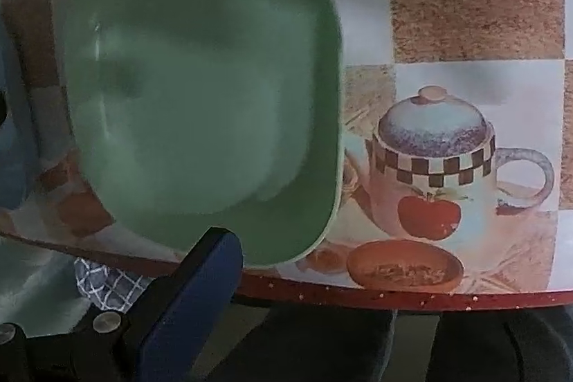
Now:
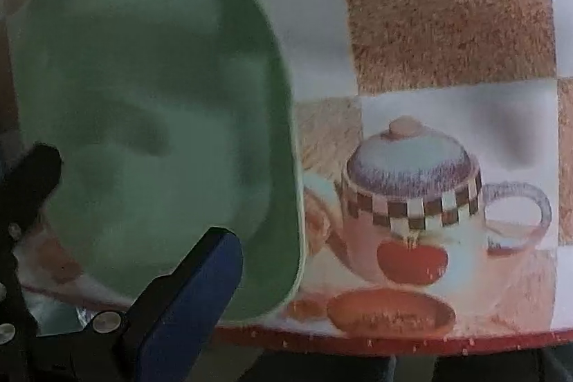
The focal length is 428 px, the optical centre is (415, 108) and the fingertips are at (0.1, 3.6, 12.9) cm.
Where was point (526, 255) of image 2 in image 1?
[530, 216]
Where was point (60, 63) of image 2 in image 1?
[109, 24]
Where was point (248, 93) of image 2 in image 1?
[296, 57]
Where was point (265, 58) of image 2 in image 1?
[316, 26]
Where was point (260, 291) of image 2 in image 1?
[288, 239]
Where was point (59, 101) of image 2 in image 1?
[105, 59]
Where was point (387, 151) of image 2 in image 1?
[415, 114]
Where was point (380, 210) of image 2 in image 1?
[404, 166]
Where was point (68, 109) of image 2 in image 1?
[113, 67]
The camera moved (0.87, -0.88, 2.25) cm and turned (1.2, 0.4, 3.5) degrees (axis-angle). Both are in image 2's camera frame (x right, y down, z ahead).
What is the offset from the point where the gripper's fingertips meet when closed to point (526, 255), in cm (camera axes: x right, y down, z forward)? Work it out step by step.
Match in image 1: (530, 216)
Lens distortion: too large to triangulate
Estimated depth ≈ 15.1 cm
Right of the camera ≈ 4.2 cm
Down from the camera ≈ 5.6 cm
Offset = (right, down, depth) - fingertips = (4.2, 5.6, 15.1) - (0.1, 3.6, 12.9) = (4.1, 2.0, 2.2) cm
If I closed now, would that point be between the fingertips? no
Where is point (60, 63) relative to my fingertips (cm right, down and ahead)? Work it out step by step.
Match in image 1: (109, 24)
Lens distortion: too large to triangulate
Estimated depth ≈ 14.0 cm
Right of the camera ≈ -15.7 cm
Down from the camera ≈ -2.0 cm
Offset = (right, down, depth) - fingertips = (-15.7, -2.0, 14.0) - (0.1, 3.6, 12.9) = (-15.8, -5.6, 1.1) cm
If I closed now, would that point be between the fingertips? no
